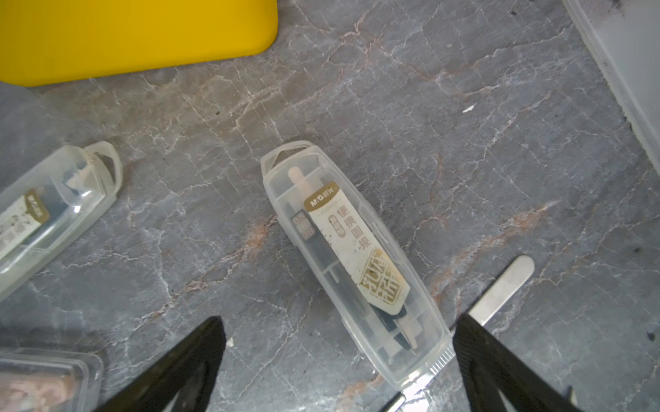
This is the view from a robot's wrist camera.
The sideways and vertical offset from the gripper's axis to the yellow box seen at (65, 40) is 15.1 cm left and 10.4 cm up.
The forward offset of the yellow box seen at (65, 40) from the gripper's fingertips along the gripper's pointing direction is 8.8 cm.
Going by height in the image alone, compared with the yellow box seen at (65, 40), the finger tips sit lower.
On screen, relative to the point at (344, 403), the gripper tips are higher.
